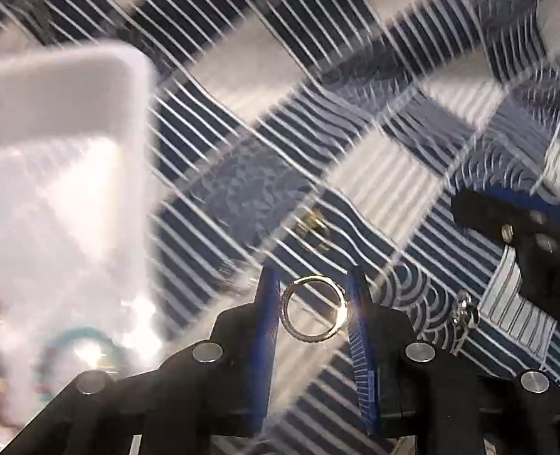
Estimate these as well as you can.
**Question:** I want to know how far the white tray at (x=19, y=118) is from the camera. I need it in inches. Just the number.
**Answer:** 9.4

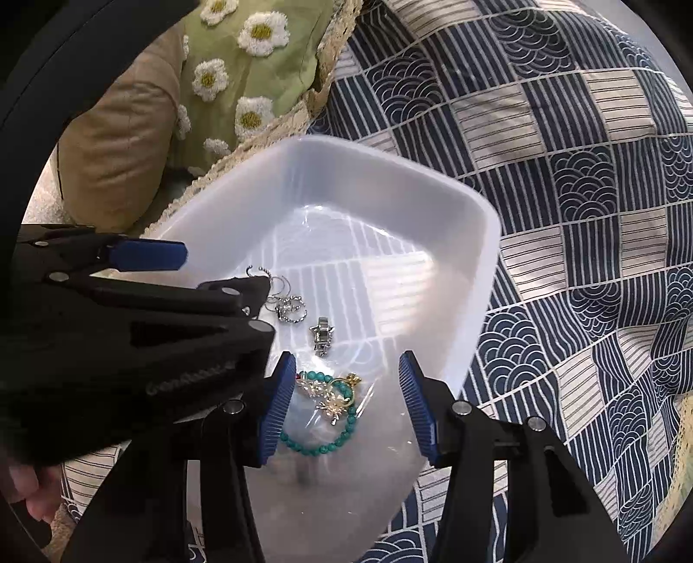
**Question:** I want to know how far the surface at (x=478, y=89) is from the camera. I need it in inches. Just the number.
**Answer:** 6.7

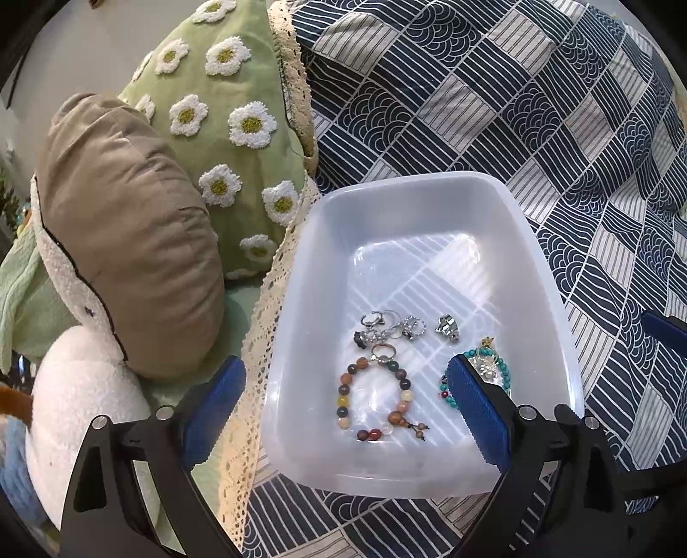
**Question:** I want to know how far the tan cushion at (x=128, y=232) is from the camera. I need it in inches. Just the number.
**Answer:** 5.2

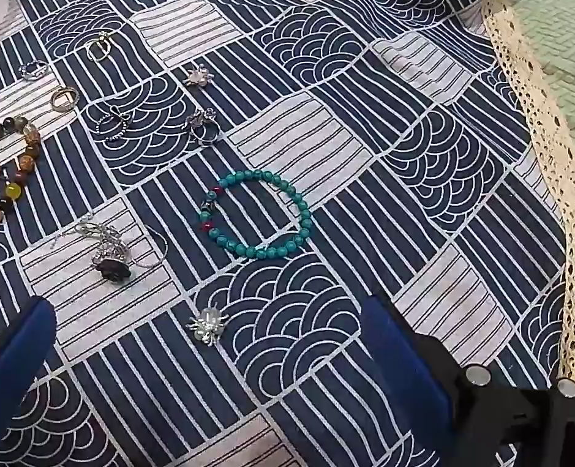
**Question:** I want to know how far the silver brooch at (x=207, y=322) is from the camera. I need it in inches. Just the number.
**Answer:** 7.3

